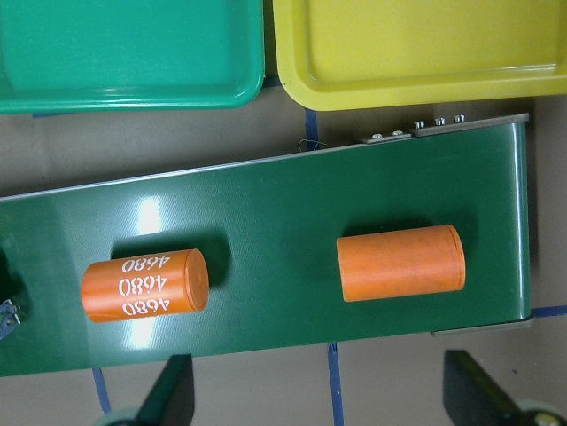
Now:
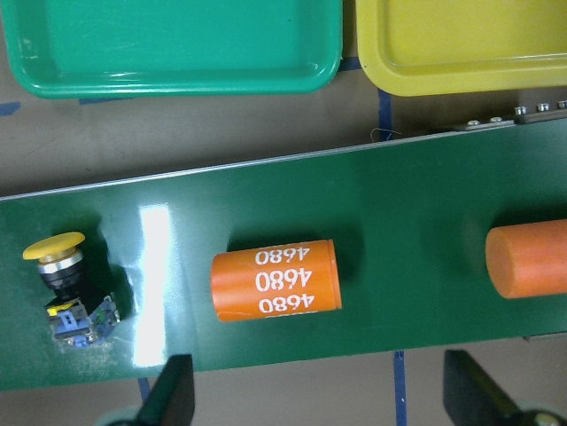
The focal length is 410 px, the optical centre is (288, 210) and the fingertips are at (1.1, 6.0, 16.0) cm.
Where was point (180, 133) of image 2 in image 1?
[124, 144]
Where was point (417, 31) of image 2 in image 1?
[337, 50]
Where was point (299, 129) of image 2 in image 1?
[232, 140]
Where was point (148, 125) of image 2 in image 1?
[95, 137]
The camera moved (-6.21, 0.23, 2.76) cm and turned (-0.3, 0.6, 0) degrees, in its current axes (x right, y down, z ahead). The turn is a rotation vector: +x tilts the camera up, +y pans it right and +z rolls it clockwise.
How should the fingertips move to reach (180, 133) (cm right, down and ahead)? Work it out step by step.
In image 1: (124, 144)
Lens distortion: small
With the camera's turn undone = (124, 144) rotated by (0.3, -0.6, 0) degrees = (119, 142)
Shift in x = 119 − 180 = -61 px
Pixels from centre = 119 − 288 = -169 px
Depth = (focal length × move right − pixels from centre × move ahead) ÷ shift = (410 × (-6.21) − (-169) × 2.76) ÷ (-61) = (-2546.1 − (-466.44)) ÷ (-61) = -2079.66 ÷ (-61) = 34.1 cm
Right of the camera = (x − centre x) × depth ÷ focal length = (180 − 288) × 34.1 ÷ 410 = -9.0 cm
Down from the camera = (y − centre y) × depth ÷ focal length = (133 − 210) × 34.1 ÷ 410 = -6.4 cm
From the fingertips = (right, down, depth) − fingertips = (-9.0, -6.4, 34.1) − (1.1, 6.0, 16.0) = (-10.1, -12.4, 18.1) cm
Between the fingers? no
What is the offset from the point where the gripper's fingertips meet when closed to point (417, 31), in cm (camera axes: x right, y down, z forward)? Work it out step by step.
In image 1: (337, 50)
Lens distortion: small
With the camera's turn undone = (337, 50) rotated by (0.3, -0.6, 0) degrees = (333, 48)
Shift in x = 333 − 417 = -84 px
Pixels from centre = 333 − 288 = 45 px
Depth = (focal length × move right − pixels from centre × move ahead) ÷ shift = (410 × (-6.21) − 45 × 2.76) ÷ (-84) = (-2546.1 − 124.2) ÷ (-84) = -2670.3 ÷ (-84) = 31.8 cm
Right of the camera = (x − centre x) × depth ÷ focal length = (417 − 288) × 31.8 ÷ 410 = 10.0 cm
Down from the camera = (y − centre y) × depth ÷ focal length = (31 − 210) × 31.8 ÷ 410 = -13.9 cm
From the fingertips = (right, down, depth) − fingertips = (10.0, -13.9, 31.8) − (1.1, 6.0, 16.0) = (8.9, -19.9, 15.8) cm
Between the fingers? no
